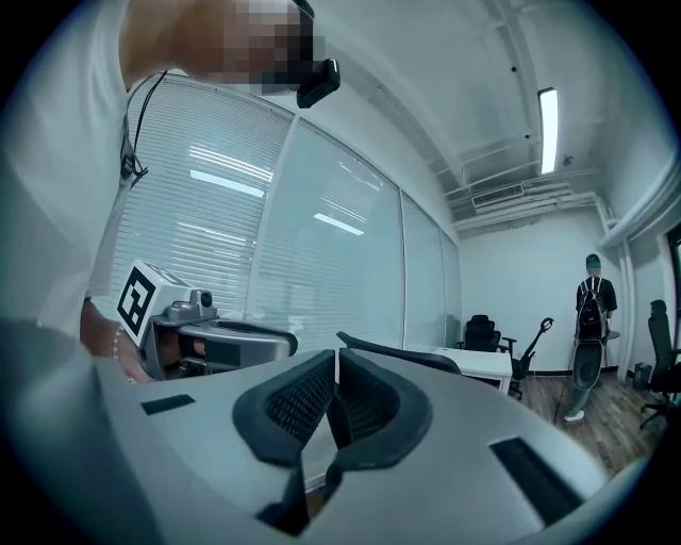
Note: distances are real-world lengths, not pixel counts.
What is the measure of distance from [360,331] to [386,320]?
0.27 m

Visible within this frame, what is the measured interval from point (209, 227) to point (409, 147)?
108.26 inches

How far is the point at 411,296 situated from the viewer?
1.33 m

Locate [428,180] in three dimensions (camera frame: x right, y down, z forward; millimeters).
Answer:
(1415, -1452, 2233)

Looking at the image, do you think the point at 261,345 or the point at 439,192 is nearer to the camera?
the point at 261,345

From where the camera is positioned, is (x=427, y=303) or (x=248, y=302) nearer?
(x=248, y=302)

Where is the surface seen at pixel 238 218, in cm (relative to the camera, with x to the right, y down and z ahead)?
(-43.0, -21.4, 59.3)

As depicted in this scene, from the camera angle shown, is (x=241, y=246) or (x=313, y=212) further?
(x=313, y=212)

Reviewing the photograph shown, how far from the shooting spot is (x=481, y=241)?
254.6 cm

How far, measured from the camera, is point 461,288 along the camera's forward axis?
8.685 feet

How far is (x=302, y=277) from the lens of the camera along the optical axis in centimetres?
74.2

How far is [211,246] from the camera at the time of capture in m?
0.52

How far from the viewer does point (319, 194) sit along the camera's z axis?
34.33 inches

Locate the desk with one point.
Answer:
(480, 362)

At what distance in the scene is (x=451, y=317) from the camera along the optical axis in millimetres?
2072

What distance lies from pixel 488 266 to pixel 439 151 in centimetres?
221.3

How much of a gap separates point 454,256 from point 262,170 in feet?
10.28

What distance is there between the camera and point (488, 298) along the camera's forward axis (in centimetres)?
228.3
